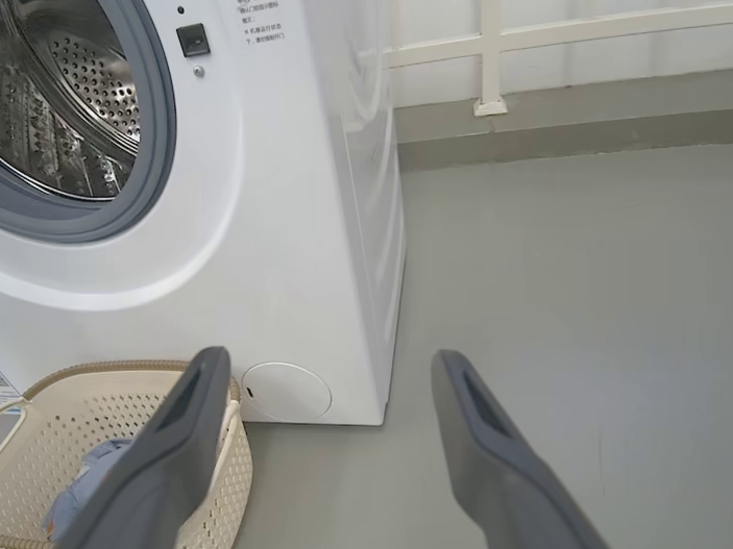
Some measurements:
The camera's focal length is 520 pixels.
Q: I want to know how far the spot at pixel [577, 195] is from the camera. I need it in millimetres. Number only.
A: 980
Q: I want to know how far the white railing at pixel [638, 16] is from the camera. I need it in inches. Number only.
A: 41.3
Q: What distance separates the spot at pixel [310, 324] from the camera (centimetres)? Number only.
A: 50.0
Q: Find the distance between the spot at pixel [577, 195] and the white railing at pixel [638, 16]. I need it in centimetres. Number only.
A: 39.3
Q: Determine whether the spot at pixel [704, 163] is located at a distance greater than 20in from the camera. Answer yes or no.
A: yes
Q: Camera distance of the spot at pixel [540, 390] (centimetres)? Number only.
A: 62.3
